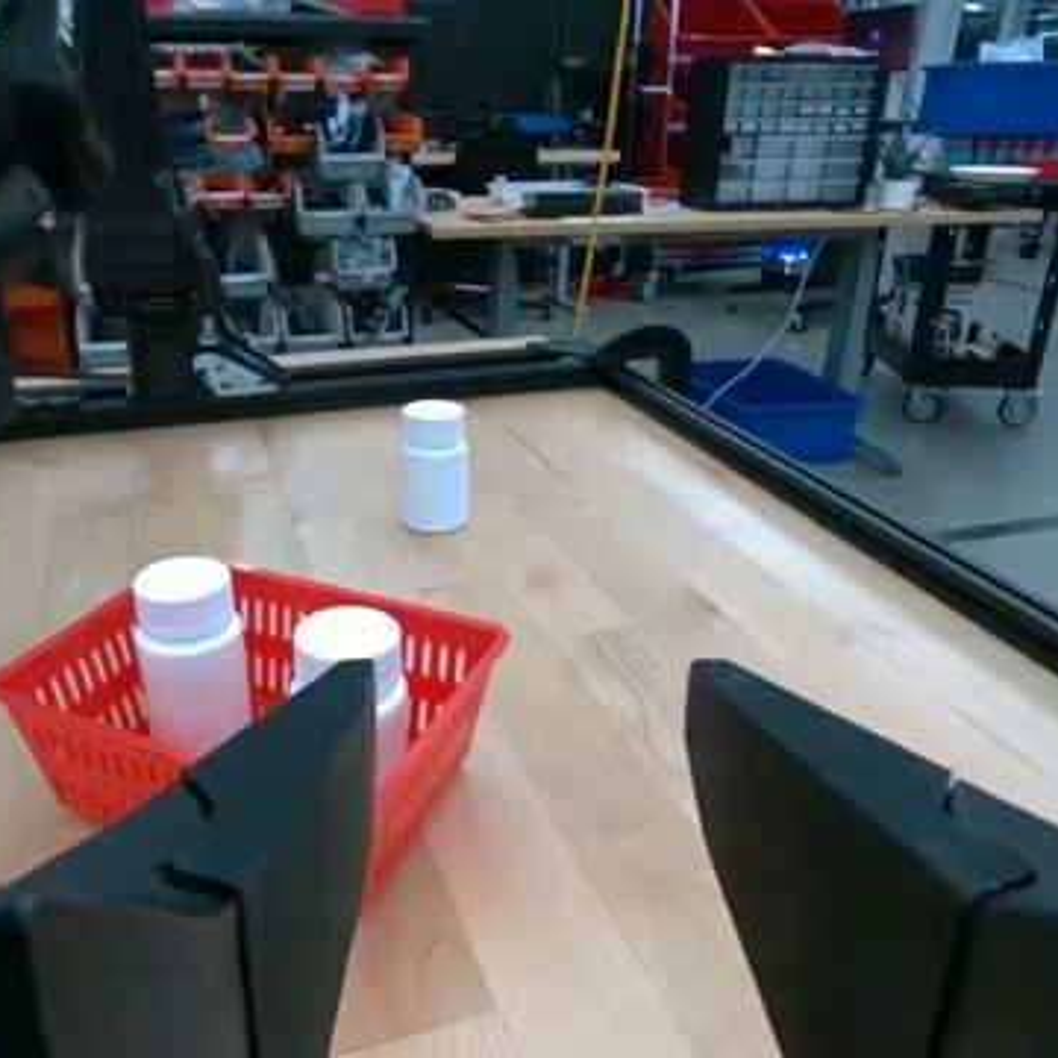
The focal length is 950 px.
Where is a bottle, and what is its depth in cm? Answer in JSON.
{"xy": [186, 636], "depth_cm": 33.8}
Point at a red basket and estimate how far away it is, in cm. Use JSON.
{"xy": [110, 780], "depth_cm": 30.3}
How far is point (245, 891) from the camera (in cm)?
5.9
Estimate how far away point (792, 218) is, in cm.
240.6
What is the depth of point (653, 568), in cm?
50.9
